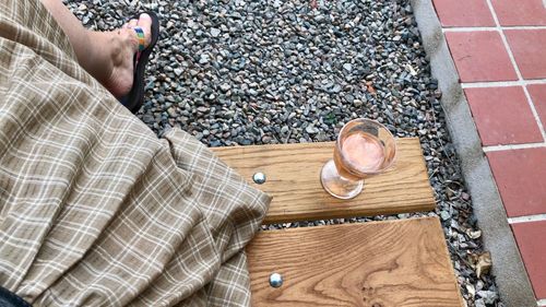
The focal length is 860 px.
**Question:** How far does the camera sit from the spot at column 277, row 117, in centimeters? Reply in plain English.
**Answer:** The camera is separated from the spot at column 277, row 117 by 197.6 centimeters.

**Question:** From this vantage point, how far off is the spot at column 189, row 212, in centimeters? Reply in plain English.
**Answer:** The spot at column 189, row 212 sits 123.0 centimeters from the camera.

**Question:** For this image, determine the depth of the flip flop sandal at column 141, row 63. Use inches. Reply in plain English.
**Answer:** The z-distance from the camera to the flip flop sandal at column 141, row 63 is 74.9 inches.

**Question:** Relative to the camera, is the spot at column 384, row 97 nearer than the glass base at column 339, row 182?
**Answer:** Nope.

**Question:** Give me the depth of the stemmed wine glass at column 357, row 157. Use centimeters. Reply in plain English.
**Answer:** The distance from the camera to the stemmed wine glass at column 357, row 157 is 138.3 centimeters.

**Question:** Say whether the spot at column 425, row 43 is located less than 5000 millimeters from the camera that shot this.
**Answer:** Yep.

